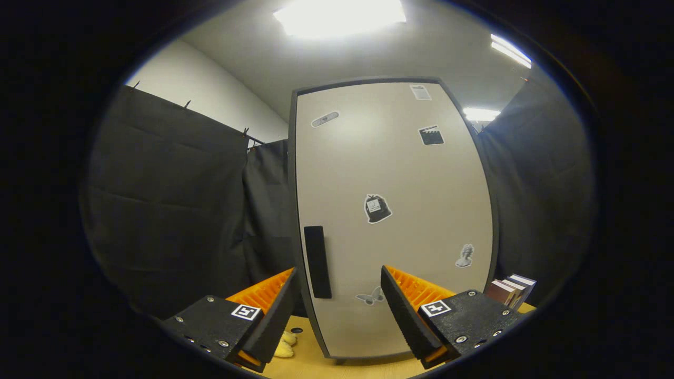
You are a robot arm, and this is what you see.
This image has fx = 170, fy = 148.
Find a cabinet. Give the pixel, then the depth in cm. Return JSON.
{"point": [392, 210], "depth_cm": 24.6}
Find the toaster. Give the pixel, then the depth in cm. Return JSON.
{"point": null, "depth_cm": null}
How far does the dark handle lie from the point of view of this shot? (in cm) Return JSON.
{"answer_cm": 23.5}
